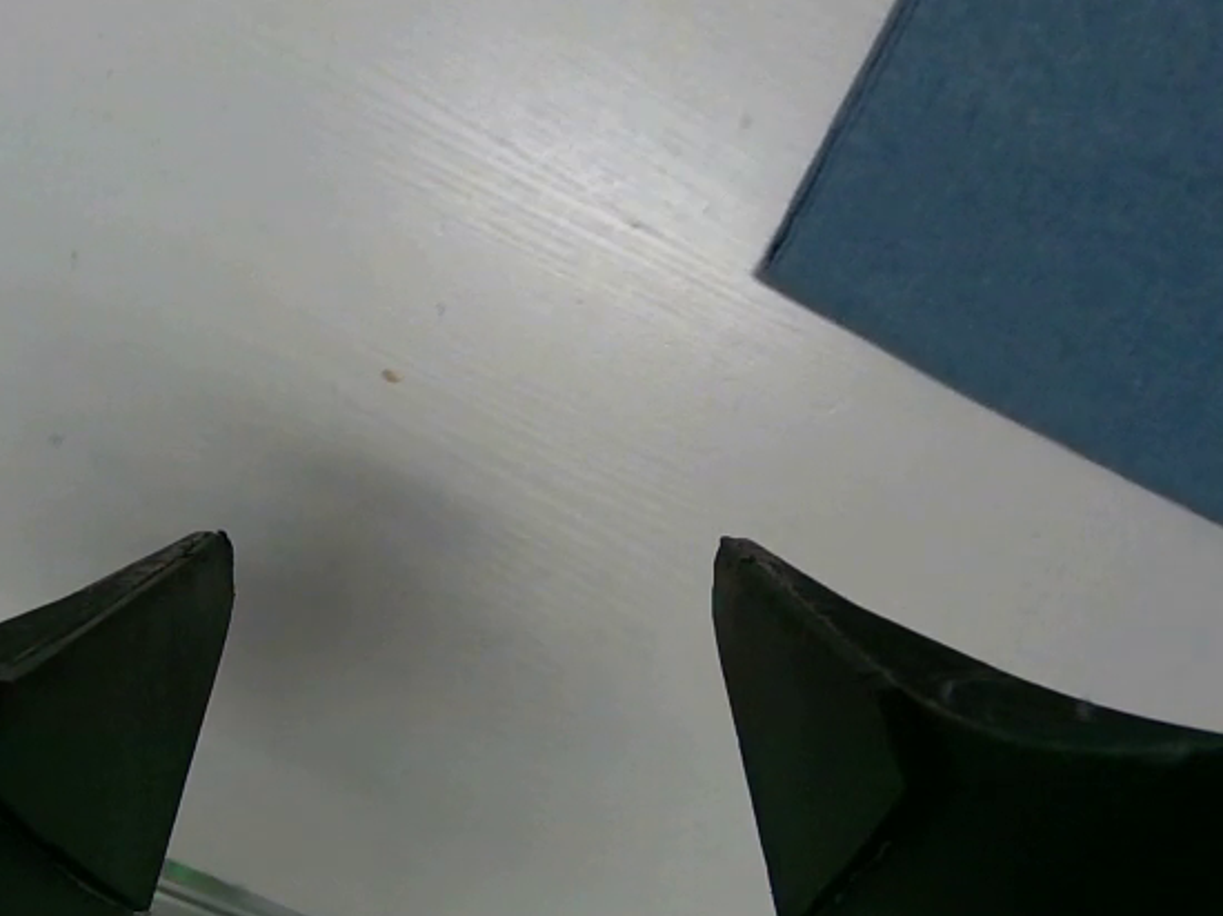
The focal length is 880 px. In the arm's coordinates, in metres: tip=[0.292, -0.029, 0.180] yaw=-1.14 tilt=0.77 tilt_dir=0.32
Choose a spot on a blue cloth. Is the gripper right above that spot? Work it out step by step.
Blue cloth: pixel (1008, 216)
Going straight down, the gripper lands at: (440, 447)
Offset right in the image ≈ 0.204 m
Offset up in the image ≈ 0.081 m
Image right, in the arm's axes = (cos(yaw), sin(yaw)) = (cos(-1.14), sin(-1.14)) = (0.418, -0.909)
Image up, in the arm's axes = (-sin(yaw), cos(yaw)) = (0.909, 0.418)
Move = offset right × image right + offset up × image up = 0.204 × (0.418, -0.909) + 0.081 × (0.909, 0.418) = (0.159, -0.152) m
New position = tip + move = (0.292, -0.029) + (0.159, -0.152) = (0.451, -0.181) m
Length of the move = √(0.159² + (-0.152)²) = 0.220 m
Lined up (within 0.02 m)? 0.220 ≥ 0.02, so no
